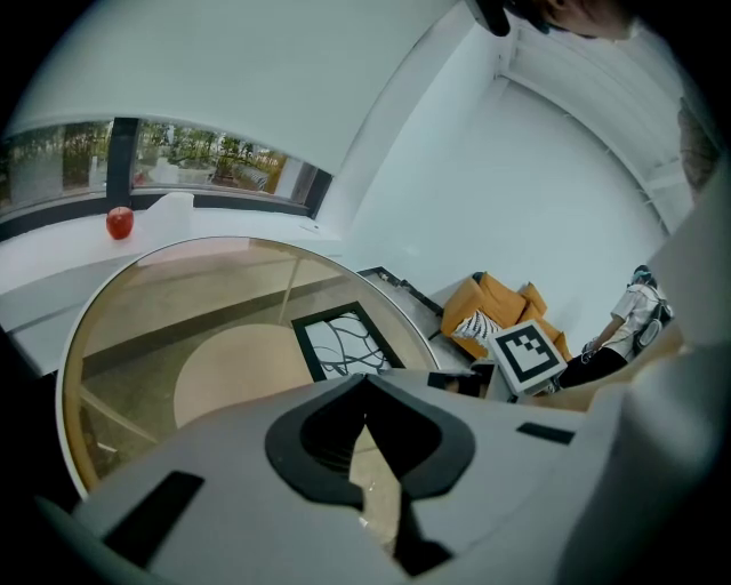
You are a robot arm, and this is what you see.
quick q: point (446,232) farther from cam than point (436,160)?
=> yes
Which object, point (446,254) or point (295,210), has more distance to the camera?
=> point (446,254)
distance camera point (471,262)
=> 1.54 metres
